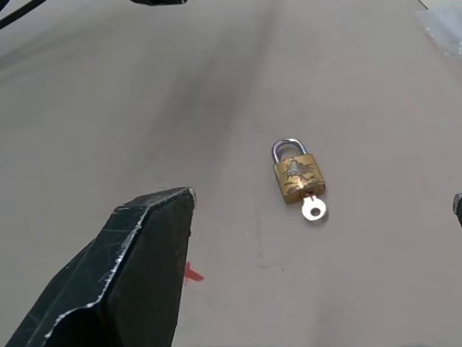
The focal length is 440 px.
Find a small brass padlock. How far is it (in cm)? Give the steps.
Location: (300, 180)
Endpoints: (280, 187), (320, 171)
Size in pixels = sqrt((320 - 280)**2 + (187 - 171)**2) = 43 px
Real size ~ 2.3 cm
Distance = focal length * real size / size in pixels = 440 * 2.3 / 43 = 23.5 cm
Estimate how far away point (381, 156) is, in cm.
25.0
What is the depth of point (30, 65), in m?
0.32
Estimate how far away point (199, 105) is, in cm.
28.7
